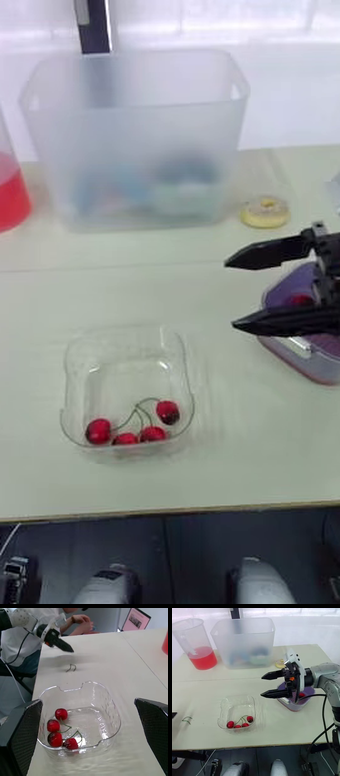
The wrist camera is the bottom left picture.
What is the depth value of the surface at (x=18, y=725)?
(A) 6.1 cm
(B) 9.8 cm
(A) 6.1 cm

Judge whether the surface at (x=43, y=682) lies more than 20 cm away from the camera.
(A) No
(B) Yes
(B) Yes

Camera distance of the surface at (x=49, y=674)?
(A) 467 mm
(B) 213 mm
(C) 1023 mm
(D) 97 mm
(A) 467 mm

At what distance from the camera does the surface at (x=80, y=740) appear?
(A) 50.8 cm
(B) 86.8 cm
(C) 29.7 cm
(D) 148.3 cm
(C) 29.7 cm

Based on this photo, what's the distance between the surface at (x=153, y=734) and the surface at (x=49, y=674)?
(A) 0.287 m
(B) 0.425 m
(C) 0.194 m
(B) 0.425 m

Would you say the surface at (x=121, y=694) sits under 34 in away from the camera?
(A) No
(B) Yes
(B) Yes

